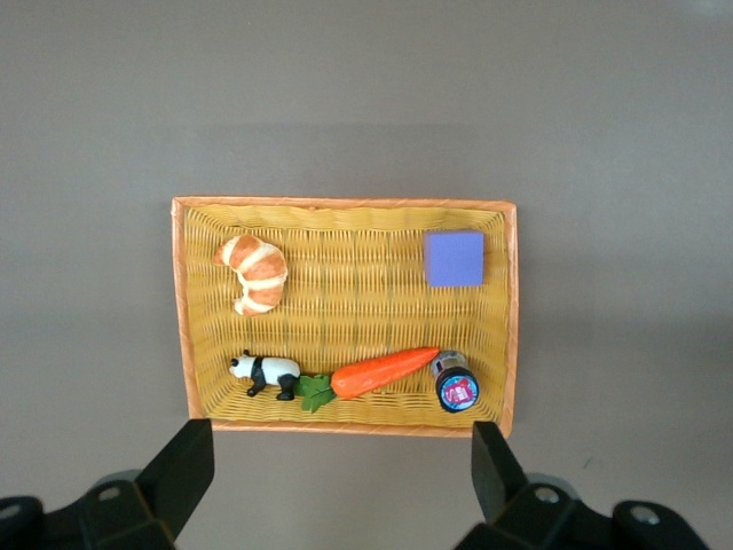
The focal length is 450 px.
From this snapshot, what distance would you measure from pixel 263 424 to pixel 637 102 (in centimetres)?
60.5

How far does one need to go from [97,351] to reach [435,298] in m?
0.46

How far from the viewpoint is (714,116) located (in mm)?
539

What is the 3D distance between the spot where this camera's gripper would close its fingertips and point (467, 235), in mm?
375

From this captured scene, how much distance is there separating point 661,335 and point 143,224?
0.69 m

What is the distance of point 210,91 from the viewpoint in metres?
0.55

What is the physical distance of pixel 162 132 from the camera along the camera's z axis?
21.95 inches

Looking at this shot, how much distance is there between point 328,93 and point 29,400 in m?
0.58

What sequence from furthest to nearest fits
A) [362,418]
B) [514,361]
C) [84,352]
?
[84,352], [362,418], [514,361]

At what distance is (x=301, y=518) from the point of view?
2.063 ft

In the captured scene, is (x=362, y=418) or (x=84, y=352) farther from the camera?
(x=84, y=352)

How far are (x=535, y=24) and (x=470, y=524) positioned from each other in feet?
2.17

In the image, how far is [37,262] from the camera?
1.917 feet

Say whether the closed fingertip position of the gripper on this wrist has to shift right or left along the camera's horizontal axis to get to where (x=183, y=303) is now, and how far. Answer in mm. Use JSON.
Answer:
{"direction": "left", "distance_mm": 211}

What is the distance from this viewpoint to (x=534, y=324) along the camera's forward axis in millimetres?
580

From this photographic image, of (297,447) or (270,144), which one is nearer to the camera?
(270,144)

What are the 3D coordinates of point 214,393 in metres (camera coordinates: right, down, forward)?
(-0.199, 0.146, 0.567)

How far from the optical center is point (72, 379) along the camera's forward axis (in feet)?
1.99

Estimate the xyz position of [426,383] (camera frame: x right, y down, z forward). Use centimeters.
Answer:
(7.5, 13.7, 58.7)

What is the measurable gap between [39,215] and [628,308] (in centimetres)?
77.9

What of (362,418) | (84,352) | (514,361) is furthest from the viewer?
(84,352)

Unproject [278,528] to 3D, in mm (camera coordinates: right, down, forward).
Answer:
(-131, 357, 632)

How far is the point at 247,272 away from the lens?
52.9 cm

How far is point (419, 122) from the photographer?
0.55 m

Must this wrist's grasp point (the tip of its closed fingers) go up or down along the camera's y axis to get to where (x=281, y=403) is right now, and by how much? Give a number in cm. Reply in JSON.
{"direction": "down", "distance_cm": 9.7}

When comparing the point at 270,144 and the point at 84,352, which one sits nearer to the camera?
the point at 270,144

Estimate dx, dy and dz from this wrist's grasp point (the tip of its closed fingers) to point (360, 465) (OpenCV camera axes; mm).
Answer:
(-4, 196, 451)
